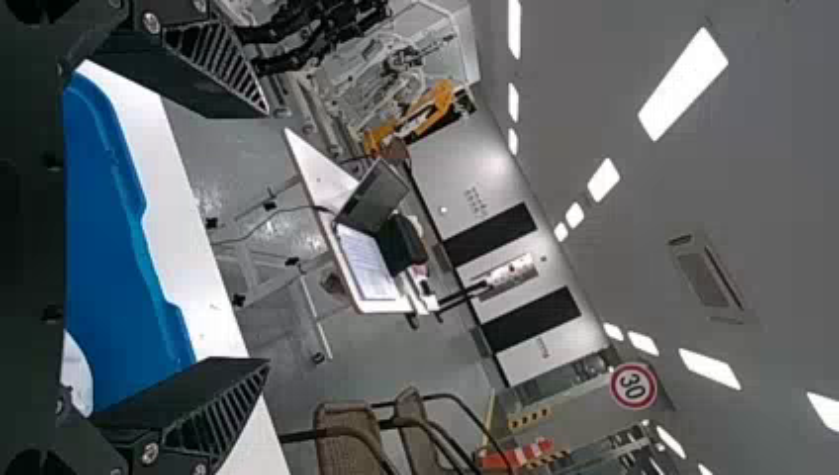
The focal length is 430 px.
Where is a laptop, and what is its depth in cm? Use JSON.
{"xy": [382, 190], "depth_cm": 137.7}
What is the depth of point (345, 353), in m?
2.73
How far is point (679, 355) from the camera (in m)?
5.53
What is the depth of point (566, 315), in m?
8.74
